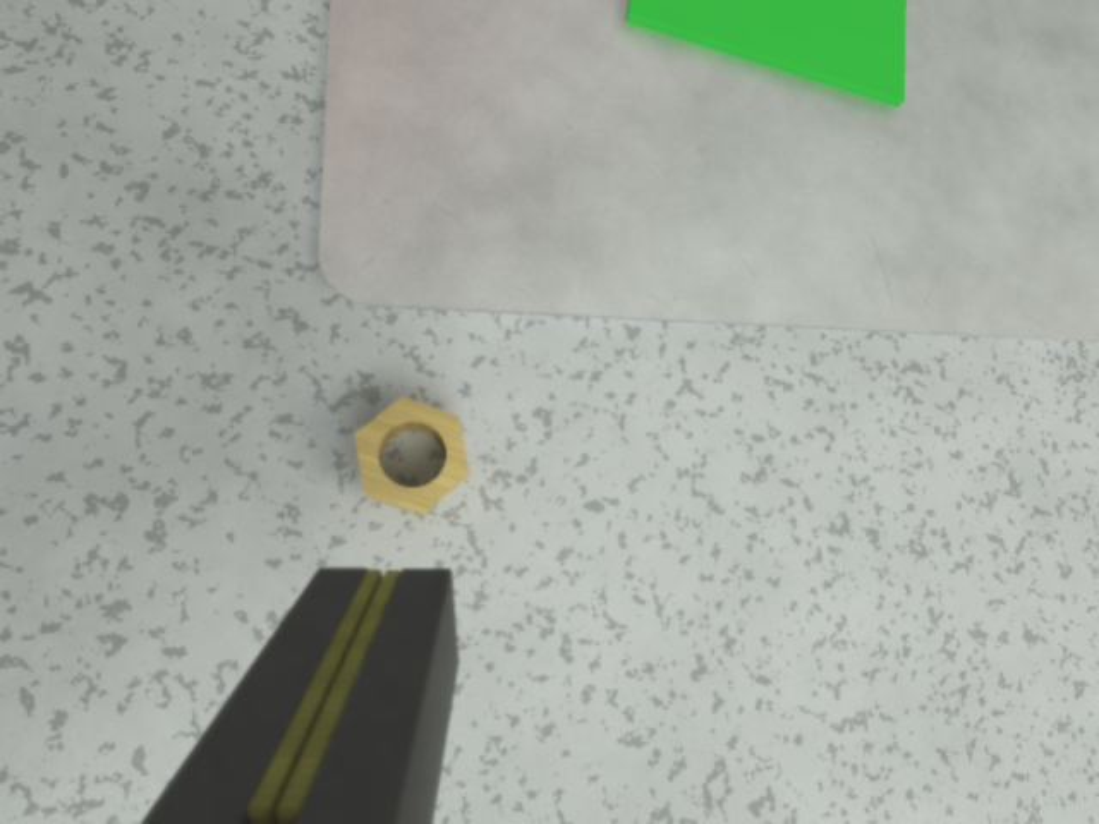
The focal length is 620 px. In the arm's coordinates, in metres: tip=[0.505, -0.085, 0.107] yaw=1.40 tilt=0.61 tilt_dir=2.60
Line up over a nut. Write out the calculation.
Nut: at (402, 423)
Spot straight below the gripper: (397, 586)
Offset right in the image ≈ 0.000 m
Offset up in the image ≈ 0.040 m
Image right, in the arm's axes = (cos(yaw), sin(yaw)) = (cos(1.40), sin(1.40)) = (0.170, 0.985)
Image up, in the arm's axes = (-sin(yaw), cos(yaw)) = (-0.985, 0.170)
Move = offset right * image right + offset up * image up = 0.000 * (0.170, 0.985) + 0.040 * (-0.985, 0.170) = (-0.039, 0.007) m
New position = tip + move = (0.505, -0.085) + (-0.039, 0.007) = (0.466, -0.078) m
Length of the move = sqrt((-0.039)^2 + 0.007^2) = 0.040 m
Lined up before the move (within 0.02 m)? 0.040 >= 0.02, so no
